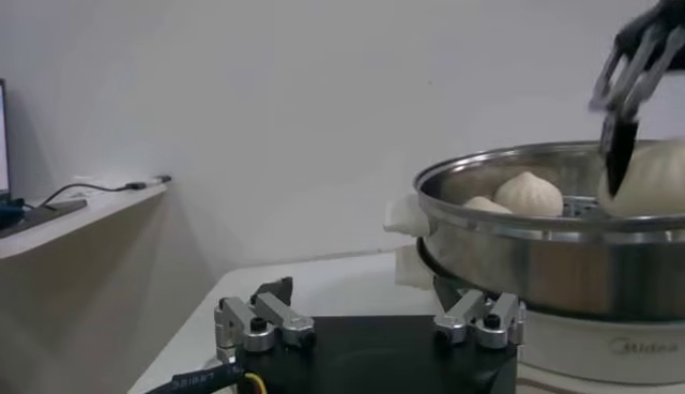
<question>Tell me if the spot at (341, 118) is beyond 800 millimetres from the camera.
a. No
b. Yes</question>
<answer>a</answer>
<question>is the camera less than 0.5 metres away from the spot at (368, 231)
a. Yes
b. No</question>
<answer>b</answer>
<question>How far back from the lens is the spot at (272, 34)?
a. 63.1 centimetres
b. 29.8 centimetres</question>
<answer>a</answer>
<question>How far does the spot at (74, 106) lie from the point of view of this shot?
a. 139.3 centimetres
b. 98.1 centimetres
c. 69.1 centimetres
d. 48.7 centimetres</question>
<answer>c</answer>
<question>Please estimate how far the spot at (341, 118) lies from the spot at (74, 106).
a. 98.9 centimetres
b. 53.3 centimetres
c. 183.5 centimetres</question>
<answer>b</answer>
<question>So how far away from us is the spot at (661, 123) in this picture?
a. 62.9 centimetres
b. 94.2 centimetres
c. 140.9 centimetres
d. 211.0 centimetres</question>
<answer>a</answer>
